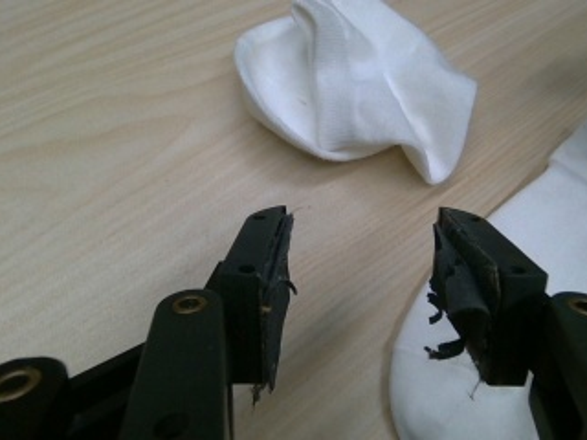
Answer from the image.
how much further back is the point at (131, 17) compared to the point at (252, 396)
The point at (131, 17) is 2.6 inches farther back.
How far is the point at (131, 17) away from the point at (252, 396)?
Around 6.8 inches, point to point.
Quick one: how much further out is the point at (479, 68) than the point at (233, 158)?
by 1.4 inches
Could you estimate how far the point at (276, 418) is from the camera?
Around 4.8 inches.
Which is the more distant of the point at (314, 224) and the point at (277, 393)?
Probably the point at (314, 224).
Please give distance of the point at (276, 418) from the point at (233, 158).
3.7 inches
